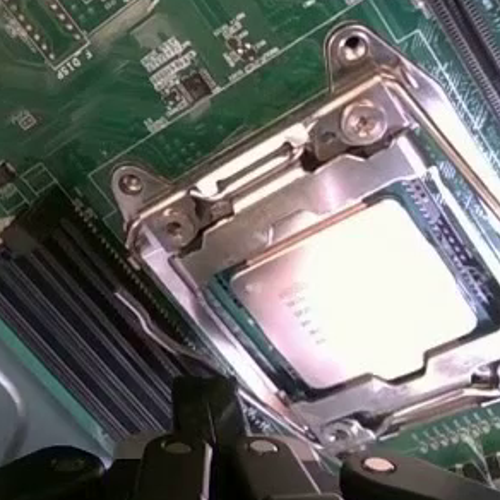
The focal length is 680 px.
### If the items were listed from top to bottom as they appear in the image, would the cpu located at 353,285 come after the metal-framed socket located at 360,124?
yes

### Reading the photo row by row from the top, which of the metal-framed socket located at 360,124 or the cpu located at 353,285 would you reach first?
the metal-framed socket

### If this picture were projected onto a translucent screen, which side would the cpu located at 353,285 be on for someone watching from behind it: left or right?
left

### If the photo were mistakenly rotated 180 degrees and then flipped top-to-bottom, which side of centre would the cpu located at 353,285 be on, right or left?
left

